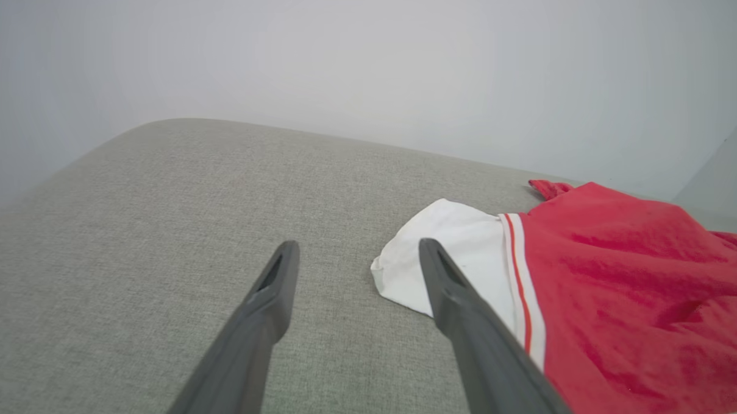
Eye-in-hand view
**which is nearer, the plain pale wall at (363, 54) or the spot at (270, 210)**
The spot at (270, 210), I think.

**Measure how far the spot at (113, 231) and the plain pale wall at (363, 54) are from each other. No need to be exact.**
It comes to 42 cm.

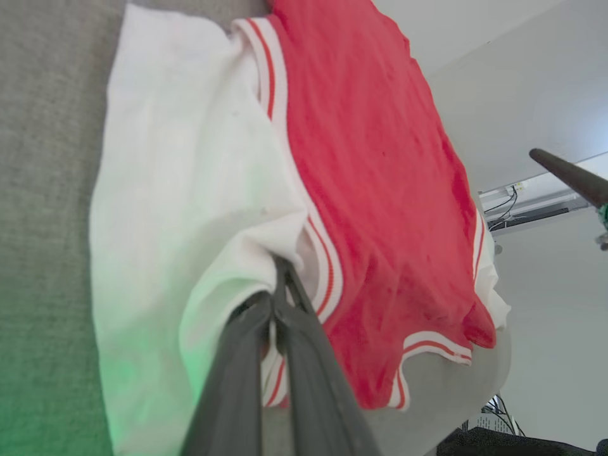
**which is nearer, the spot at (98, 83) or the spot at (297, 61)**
The spot at (98, 83), I think.

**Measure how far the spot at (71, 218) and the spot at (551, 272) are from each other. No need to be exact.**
It comes to 157 cm.

